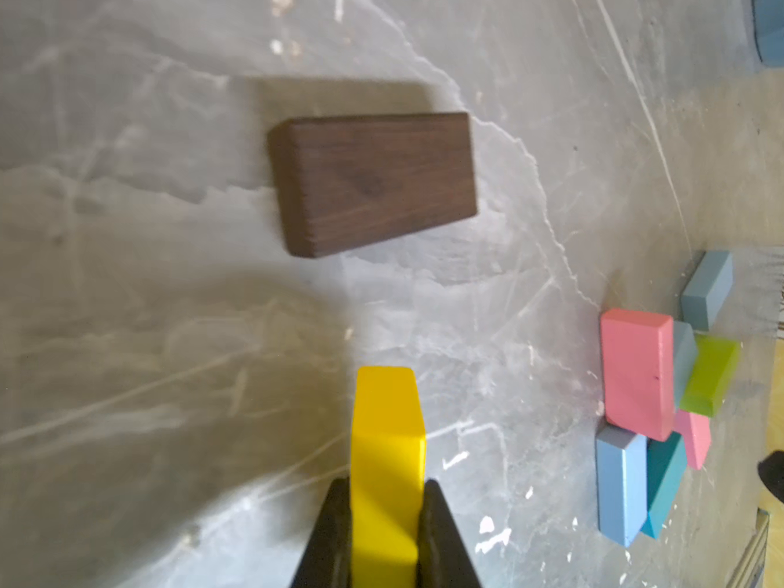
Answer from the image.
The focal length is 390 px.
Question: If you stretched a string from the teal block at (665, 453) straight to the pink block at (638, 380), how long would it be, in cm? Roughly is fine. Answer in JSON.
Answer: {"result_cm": 10}

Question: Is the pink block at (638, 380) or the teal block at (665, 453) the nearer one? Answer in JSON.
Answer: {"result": "pink block"}

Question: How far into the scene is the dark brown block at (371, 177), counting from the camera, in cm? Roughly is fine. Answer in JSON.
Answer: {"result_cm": 10}

